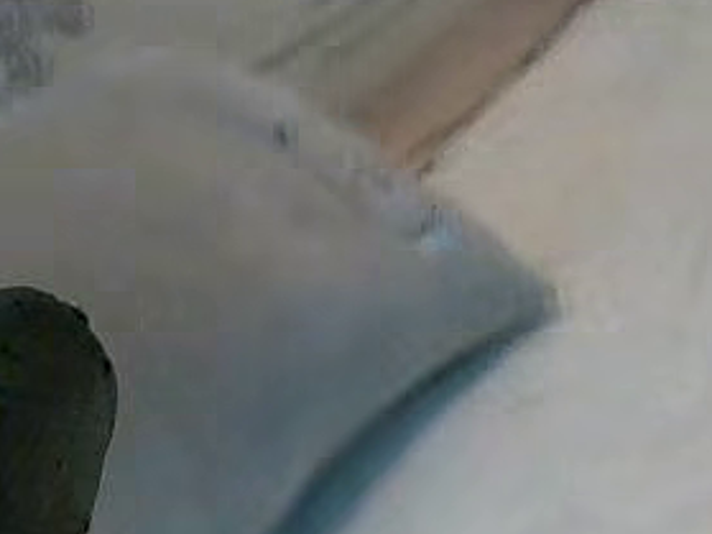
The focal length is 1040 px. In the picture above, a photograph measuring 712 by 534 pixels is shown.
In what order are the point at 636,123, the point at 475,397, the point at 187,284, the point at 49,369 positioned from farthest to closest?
the point at 636,123, the point at 475,397, the point at 187,284, the point at 49,369

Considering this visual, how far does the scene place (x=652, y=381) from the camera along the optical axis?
43.2cm

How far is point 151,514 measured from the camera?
1.105ft

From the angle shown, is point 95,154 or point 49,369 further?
point 95,154

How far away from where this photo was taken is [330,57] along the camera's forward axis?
0.73 m

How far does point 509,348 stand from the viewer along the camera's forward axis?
49.2 centimetres

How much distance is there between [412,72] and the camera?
2.602ft

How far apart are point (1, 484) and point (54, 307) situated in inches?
1.11

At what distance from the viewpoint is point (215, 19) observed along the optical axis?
0.65 metres

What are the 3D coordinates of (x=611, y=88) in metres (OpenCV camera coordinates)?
(0.197, -0.138, 0.789)

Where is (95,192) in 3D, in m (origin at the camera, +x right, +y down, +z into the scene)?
(-0.094, -0.027, 0.373)

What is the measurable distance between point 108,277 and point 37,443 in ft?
0.92

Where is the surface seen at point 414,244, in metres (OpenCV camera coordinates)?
(0.025, -0.010, 0.435)

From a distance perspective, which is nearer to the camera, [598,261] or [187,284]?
[187,284]

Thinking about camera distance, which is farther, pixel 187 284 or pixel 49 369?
pixel 187 284

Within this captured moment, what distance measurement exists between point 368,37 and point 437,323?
37.6 centimetres

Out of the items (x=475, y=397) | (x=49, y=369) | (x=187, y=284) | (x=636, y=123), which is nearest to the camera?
(x=49, y=369)

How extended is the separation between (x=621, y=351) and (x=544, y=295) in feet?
0.19

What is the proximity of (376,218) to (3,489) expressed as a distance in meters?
0.35

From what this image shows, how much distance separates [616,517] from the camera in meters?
0.36

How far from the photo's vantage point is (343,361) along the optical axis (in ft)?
1.32

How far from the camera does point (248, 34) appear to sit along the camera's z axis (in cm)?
67.2

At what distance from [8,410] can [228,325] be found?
11.38 inches
